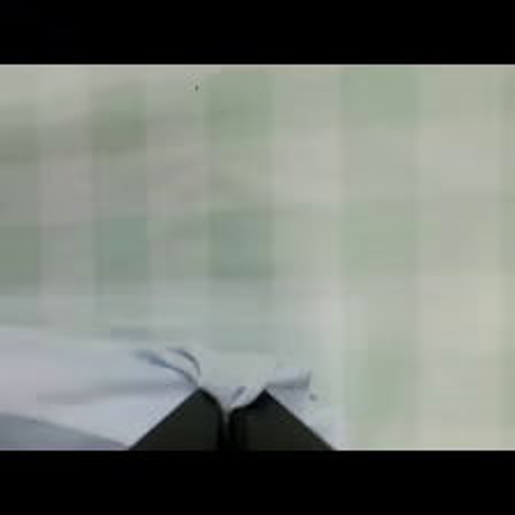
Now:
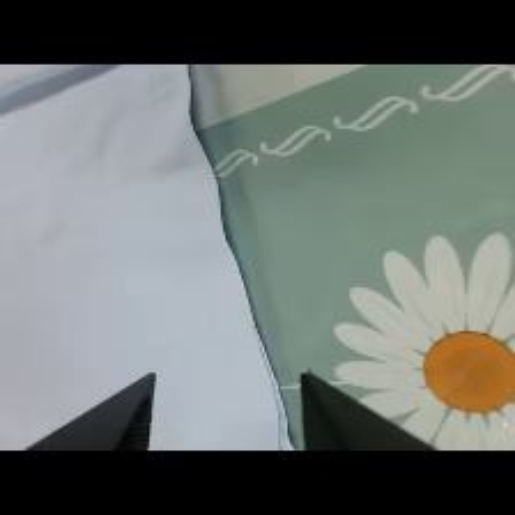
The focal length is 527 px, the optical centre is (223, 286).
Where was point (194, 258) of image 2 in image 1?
out of view
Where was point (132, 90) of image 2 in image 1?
out of view
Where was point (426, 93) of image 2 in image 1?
out of view
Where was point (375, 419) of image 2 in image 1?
on the gripper
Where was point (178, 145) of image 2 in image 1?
out of view
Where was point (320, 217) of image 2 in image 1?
out of view
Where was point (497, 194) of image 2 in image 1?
out of view
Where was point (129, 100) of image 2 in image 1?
out of view
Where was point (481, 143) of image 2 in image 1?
out of view
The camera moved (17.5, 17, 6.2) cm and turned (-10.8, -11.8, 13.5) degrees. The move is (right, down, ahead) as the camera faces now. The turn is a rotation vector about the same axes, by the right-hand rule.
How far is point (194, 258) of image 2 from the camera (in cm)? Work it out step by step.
Match in image 1: out of view, so can't triangulate
Depth by eye ~ 26.6 cm
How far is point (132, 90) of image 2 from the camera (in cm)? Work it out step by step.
Match in image 1: out of view, so can't triangulate
Depth by eye ~ 26.1 cm
